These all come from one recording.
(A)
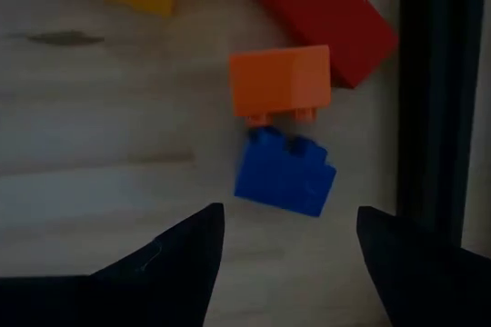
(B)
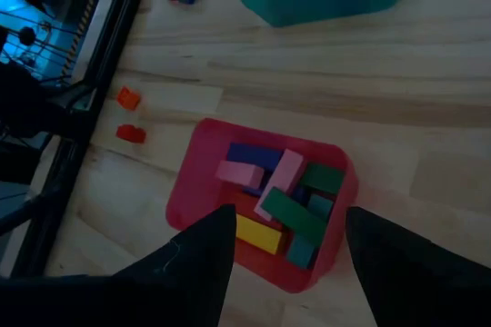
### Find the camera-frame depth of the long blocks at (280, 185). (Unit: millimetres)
303 millimetres

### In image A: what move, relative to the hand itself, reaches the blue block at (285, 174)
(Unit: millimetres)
4 millimetres left, then 16 millimetres up, then 1 millimetre back

